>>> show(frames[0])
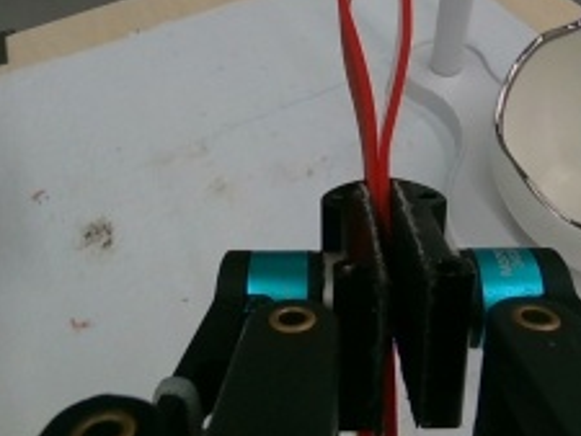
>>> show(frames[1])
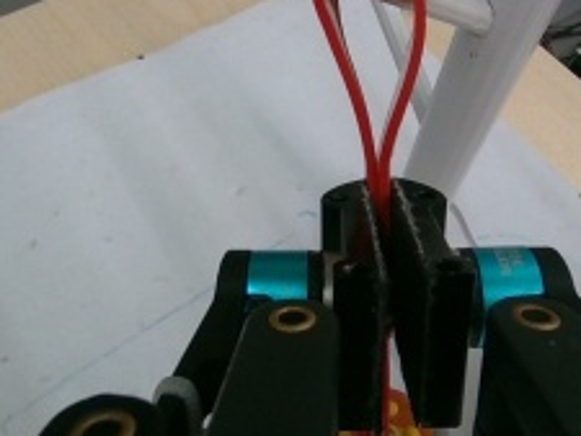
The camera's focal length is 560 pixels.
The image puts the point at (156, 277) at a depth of 239mm.
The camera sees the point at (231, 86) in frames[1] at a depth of 290mm.
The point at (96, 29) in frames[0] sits 478mm from the camera.
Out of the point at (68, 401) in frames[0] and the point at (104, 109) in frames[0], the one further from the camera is the point at (104, 109) in frames[0].
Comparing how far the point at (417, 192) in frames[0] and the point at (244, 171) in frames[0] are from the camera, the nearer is the point at (417, 192) in frames[0].
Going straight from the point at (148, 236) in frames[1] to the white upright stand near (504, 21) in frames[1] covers 175mm.
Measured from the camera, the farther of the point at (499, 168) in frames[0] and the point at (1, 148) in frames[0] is the point at (1, 148) in frames[0].
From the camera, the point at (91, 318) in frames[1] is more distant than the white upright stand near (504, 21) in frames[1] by 108mm.
